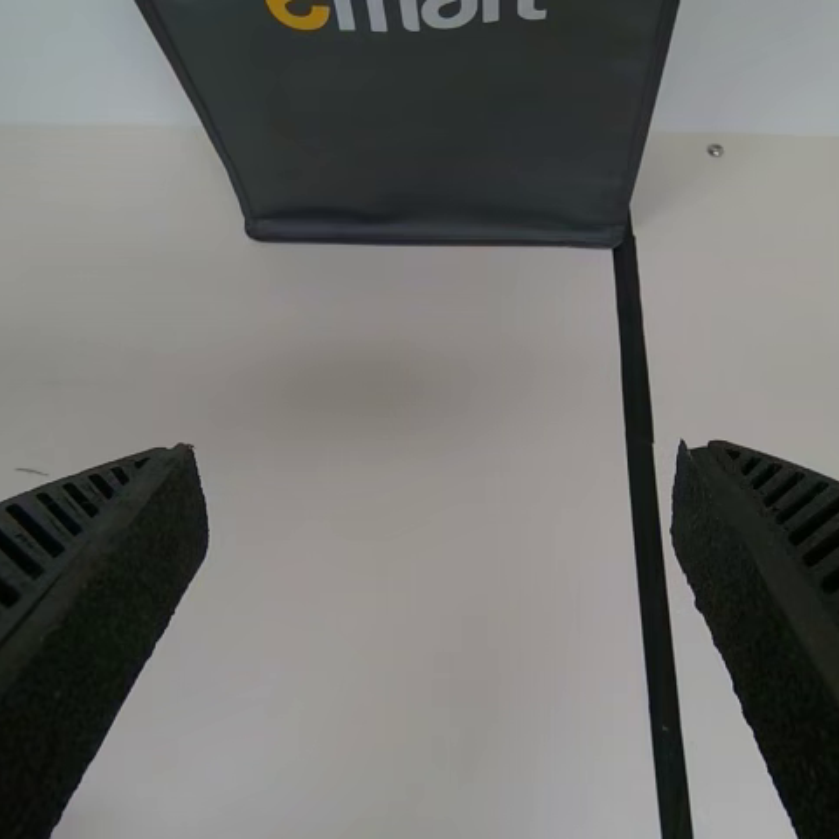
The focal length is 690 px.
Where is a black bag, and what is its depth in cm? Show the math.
Location: (369, 121)
Edges: (205, 123), (647, 123)
Span in the image = 647 - 205 = 442 px
Real span: about 28.5 cm
Distance = focal length * real span / span in the image = 690 * 28.5 / 442 = 44.5 cm
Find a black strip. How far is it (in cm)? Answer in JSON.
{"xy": [630, 305], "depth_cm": 51.6}
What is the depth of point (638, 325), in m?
0.508
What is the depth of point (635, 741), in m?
0.390
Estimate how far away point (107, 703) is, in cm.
8.2
